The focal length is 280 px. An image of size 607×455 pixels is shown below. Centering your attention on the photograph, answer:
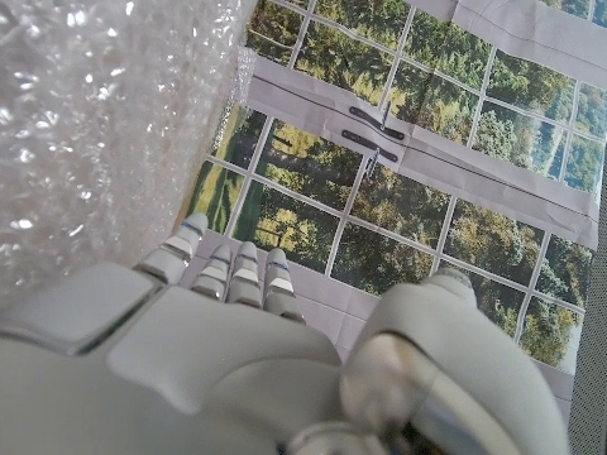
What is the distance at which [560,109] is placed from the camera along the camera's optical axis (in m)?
0.633

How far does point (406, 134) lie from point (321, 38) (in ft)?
0.814

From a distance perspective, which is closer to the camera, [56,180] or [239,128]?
[56,180]

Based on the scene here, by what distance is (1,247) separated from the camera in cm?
8.6

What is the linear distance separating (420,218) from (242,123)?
38.9 cm

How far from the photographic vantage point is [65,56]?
0.089m

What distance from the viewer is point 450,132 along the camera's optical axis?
0.599 meters

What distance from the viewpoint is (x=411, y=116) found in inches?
23.37

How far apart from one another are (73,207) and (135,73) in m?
0.059

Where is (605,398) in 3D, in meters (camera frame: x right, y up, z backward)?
(1.092, -0.576, -1.053)

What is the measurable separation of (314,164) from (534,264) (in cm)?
47.9

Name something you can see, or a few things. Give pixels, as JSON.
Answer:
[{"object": "wrists", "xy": [211, 341]}]

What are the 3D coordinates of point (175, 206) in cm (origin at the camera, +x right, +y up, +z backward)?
(-10.1, 1.5, -21.6)

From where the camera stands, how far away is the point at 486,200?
59.0cm

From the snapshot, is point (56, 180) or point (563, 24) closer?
point (56, 180)

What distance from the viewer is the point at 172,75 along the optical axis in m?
0.146

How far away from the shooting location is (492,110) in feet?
2.026

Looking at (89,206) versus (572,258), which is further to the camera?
(572,258)
